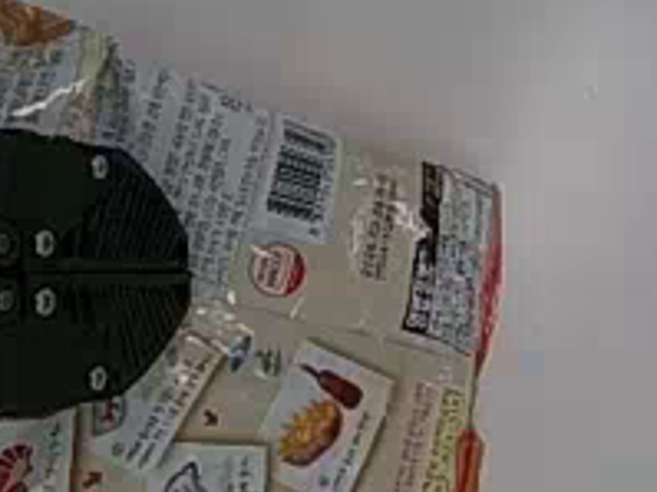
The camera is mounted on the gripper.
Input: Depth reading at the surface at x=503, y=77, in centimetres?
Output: 30.4 centimeters
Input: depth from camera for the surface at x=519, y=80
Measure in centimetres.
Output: 30.7 centimeters
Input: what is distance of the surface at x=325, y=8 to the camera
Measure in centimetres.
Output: 27.4 centimeters
